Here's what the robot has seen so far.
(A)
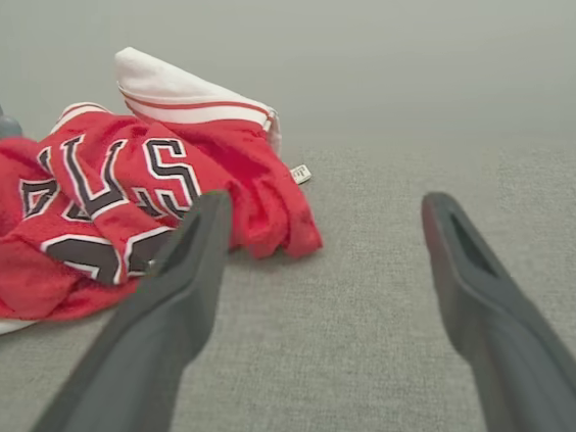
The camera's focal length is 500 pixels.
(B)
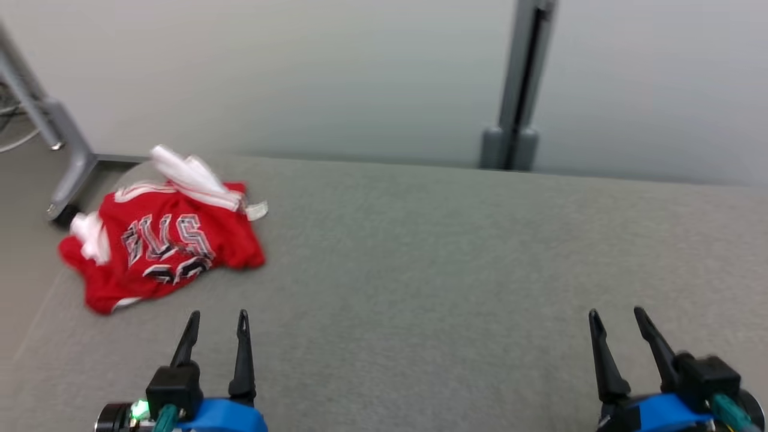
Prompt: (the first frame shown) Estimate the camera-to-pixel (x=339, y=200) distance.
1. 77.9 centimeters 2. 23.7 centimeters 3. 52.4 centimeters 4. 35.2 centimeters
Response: 4. 35.2 centimeters

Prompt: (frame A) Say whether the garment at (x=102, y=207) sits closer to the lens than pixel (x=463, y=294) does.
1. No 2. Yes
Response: 1. No

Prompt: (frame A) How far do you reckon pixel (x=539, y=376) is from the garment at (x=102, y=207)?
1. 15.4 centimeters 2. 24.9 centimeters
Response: 2. 24.9 centimeters

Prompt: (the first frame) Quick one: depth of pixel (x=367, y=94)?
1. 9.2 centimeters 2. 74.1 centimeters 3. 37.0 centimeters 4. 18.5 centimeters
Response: 2. 74.1 centimeters

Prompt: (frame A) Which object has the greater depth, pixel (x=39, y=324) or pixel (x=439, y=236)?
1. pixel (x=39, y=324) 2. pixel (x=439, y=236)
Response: 1. pixel (x=39, y=324)

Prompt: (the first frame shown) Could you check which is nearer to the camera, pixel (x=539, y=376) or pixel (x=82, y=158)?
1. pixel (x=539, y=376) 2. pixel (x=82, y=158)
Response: 1. pixel (x=539, y=376)

